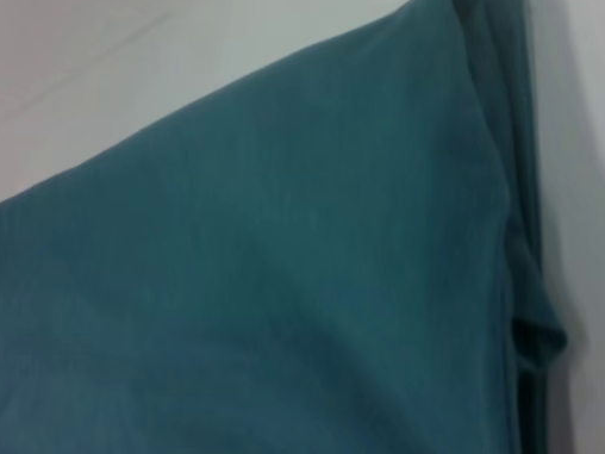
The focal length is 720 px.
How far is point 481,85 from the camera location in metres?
0.26

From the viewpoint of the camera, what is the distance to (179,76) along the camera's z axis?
44.1cm

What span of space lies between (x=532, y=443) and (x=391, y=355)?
5.1 cm

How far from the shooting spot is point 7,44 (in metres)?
0.71

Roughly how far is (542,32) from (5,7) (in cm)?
67.2

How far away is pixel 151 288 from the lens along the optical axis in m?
0.34

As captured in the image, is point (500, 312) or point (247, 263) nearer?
point (500, 312)

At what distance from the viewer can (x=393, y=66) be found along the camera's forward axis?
0.29 meters

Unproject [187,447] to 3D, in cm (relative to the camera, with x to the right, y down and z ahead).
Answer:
(-4.4, 8.5, 28.5)

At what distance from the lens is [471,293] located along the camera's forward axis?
0.748 feet

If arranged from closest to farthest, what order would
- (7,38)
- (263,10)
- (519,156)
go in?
(519,156) → (263,10) → (7,38)

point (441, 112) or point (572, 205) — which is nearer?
point (572, 205)

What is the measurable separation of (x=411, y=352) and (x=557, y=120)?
0.305ft

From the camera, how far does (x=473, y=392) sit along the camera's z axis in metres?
0.21

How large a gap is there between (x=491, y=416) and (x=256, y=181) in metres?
0.15

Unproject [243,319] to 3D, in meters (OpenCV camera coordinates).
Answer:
(-0.024, 0.038, 0.296)

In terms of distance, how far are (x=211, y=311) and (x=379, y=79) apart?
0.397 feet

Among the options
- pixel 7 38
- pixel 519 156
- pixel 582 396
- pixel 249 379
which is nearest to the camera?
pixel 582 396

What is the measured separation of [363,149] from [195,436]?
13.0 centimetres

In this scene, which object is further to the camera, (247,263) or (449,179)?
(247,263)

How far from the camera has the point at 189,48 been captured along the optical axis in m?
0.45

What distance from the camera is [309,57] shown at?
0.33 meters

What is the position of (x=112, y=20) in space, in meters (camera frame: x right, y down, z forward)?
(-0.144, -0.157, 0.554)
